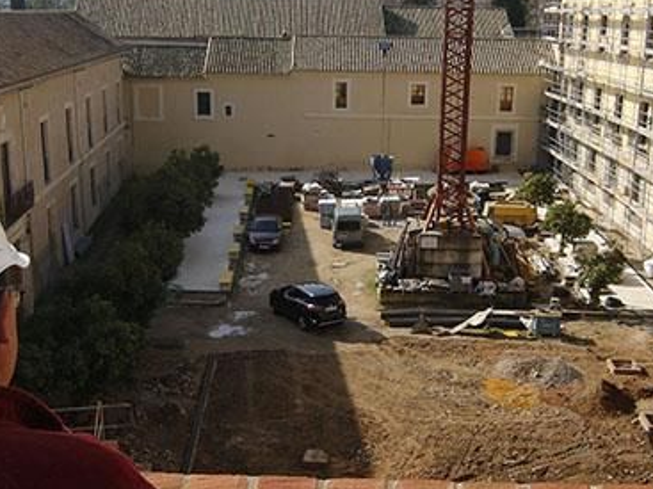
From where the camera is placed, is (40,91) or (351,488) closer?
(351,488)

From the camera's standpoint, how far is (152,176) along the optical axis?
2699 cm

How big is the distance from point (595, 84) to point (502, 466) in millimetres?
18349

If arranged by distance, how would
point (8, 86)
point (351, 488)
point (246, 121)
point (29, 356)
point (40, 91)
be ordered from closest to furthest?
point (351, 488)
point (29, 356)
point (8, 86)
point (40, 91)
point (246, 121)

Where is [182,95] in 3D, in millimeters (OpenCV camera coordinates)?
(-5544, -5816, 34790)

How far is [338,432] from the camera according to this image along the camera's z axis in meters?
14.8

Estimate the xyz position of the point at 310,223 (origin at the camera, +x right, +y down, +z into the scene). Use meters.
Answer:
(-0.48, -0.69, 28.50)

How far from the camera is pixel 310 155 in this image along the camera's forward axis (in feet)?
117

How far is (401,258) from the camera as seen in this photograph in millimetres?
22410

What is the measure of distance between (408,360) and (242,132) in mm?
19432

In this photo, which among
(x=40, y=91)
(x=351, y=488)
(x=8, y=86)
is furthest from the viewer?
(x=40, y=91)

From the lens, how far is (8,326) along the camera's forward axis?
1.70 metres

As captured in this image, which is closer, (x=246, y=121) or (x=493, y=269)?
(x=493, y=269)

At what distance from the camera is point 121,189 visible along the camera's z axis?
2969 cm

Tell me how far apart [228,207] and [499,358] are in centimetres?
1441

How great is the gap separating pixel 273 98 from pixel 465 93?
10.5 meters

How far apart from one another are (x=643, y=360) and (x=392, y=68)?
1993 cm

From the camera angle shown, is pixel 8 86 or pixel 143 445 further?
pixel 8 86

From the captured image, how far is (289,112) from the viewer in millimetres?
35288

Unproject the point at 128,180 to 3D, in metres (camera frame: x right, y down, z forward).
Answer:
(-6.81, -2.24, 31.24)

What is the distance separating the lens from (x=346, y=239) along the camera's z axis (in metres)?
25.7

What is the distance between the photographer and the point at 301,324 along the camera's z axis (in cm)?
1948

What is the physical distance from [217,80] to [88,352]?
22.1 metres
